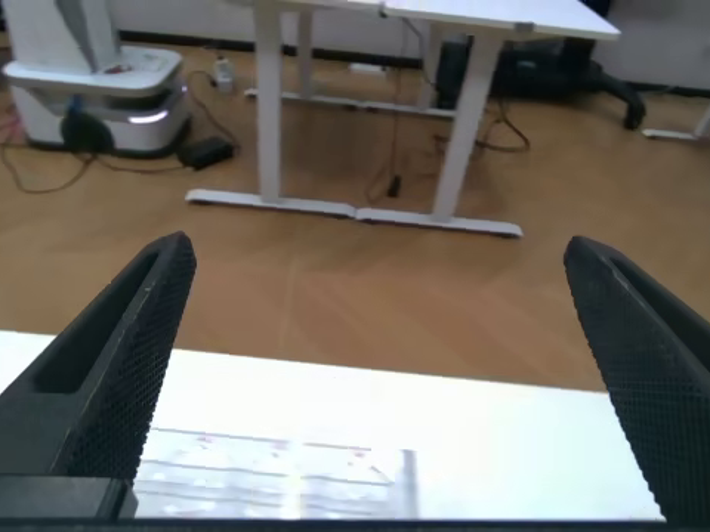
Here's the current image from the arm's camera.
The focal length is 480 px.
How do the surface at 576,479 and the surface at 86,254 compare, which is closer to the camera?
Answer:
the surface at 576,479
Is the surface at 477,441 further back in the scene than the surface at 632,160?
Answer:
nope
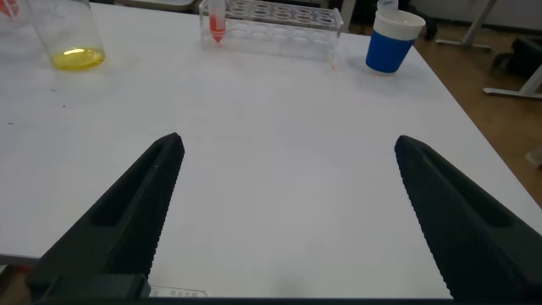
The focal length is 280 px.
How do the surface at 499,79 and the surface at 226,264 compare, which is closer to the camera?
Answer:
the surface at 226,264
Is the surface at 376,18 further back in the scene than the surface at 62,85?
Answer:
yep
